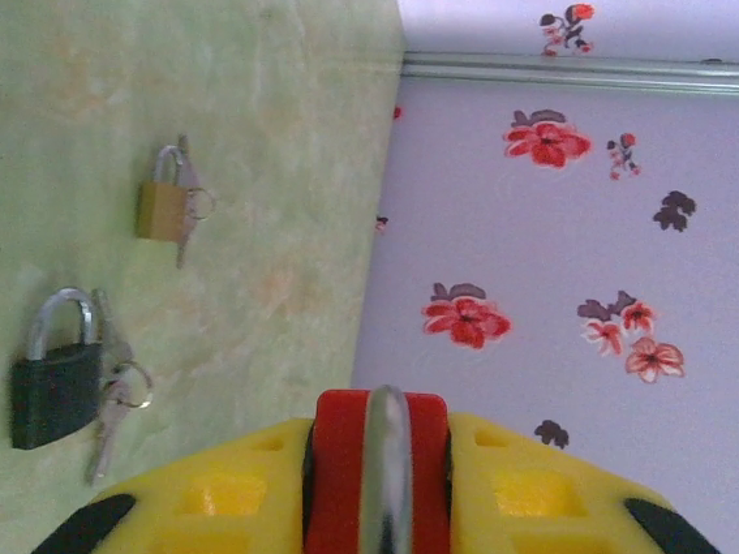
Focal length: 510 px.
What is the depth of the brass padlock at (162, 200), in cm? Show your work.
True size ≈ 4.3 cm
Edges: (158, 240), (170, 145)
Size in the image = √((170 − 158)² + (240 − 145)²) = 96 px
Depth = focal length × true size ÷ size in the image = 510 × 4.3 ÷ 96 = 22.8 cm
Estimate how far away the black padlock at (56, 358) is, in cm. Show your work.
True size ≈ 4.9 cm
Edges: (56, 293), (56, 439)
Size in the image = 439 − 293 = 146 px
Depth = focal length × true size ÷ size in the image = 510 × 4.9 ÷ 146 = 17.1 cm
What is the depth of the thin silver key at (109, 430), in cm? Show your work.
True size ≈ 4.2 cm
Edges: (98, 481), (122, 378)
Size in the image = √((122 − 98)² + (481 − 378)²) = 106 px
Depth = focal length × true size ÷ size in the image = 510 × 4.2 ÷ 106 = 20.2 cm
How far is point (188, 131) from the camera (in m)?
0.245
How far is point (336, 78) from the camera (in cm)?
45.4
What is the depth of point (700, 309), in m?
0.650
